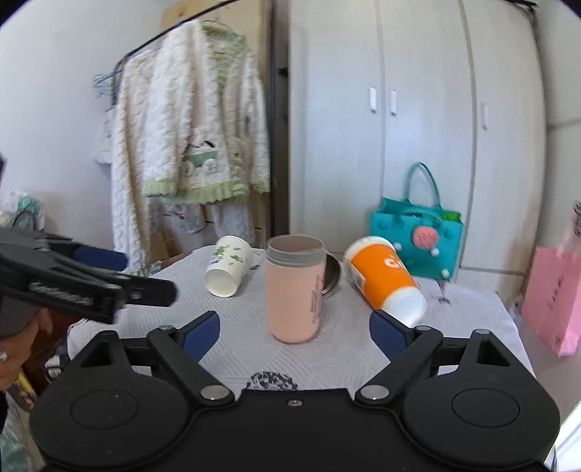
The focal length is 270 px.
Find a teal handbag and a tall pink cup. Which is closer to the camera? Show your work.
Teal handbag: at (426, 236), depth: about 72.4 cm
Tall pink cup: at (295, 266), depth: about 25.4 cm
Depths: 25.4 < 72.4
Closer: tall pink cup
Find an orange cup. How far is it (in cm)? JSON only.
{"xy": [374, 266], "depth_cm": 35.8}
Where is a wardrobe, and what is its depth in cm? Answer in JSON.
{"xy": [394, 84], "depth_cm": 77.7}
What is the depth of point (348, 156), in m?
0.925
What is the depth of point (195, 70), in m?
0.637
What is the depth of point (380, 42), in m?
0.726
